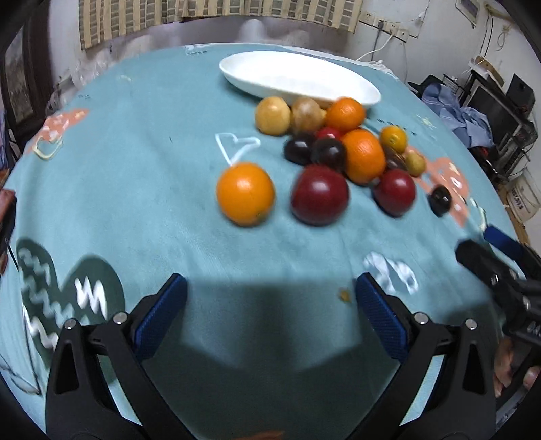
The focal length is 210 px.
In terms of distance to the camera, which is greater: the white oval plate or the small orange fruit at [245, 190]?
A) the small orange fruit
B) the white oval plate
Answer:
B
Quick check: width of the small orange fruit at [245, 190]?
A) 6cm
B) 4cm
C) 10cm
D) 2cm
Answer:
B
